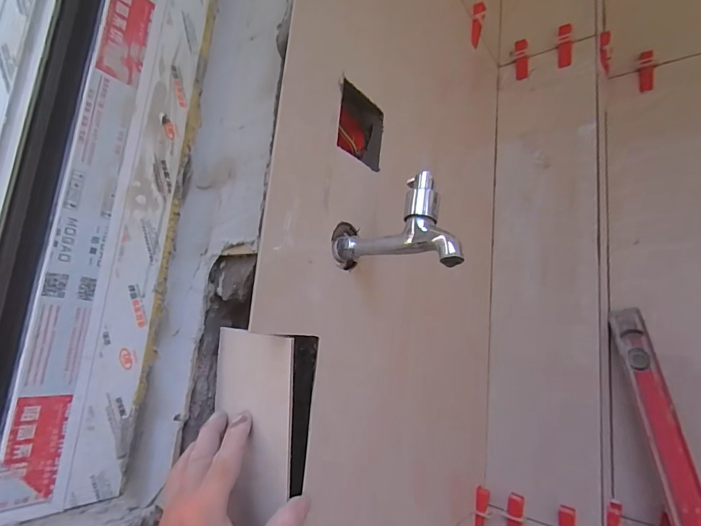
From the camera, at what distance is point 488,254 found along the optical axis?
695 millimetres

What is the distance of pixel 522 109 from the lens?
0.696 m

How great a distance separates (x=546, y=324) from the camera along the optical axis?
61.1cm

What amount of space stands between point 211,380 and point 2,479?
0.164 metres

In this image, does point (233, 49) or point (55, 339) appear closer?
point (55, 339)

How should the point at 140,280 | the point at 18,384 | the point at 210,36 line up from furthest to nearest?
the point at 210,36
the point at 140,280
the point at 18,384

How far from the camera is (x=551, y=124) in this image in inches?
25.71

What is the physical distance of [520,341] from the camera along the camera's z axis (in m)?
0.637

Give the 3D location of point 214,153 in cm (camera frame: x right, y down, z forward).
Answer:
(-14.0, -11.2, 39.9)

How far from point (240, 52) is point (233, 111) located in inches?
2.79

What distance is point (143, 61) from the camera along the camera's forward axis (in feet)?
1.298

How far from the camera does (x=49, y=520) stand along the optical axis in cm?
31.8

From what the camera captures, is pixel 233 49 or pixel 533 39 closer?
pixel 233 49

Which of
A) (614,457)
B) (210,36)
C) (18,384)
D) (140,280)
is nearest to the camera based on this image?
(18,384)

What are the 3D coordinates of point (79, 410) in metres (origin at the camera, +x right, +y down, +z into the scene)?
(-0.240, 0.131, 0.346)

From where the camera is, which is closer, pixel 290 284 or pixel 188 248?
pixel 290 284

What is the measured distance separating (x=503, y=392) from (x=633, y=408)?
191 millimetres

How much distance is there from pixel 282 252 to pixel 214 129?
185 millimetres

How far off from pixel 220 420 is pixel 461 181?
60.6 centimetres

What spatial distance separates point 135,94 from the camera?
38.9 cm

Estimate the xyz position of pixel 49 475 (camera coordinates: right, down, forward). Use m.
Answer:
(-0.252, 0.178, 0.326)

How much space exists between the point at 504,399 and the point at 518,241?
264 mm

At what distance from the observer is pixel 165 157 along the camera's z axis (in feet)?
1.348
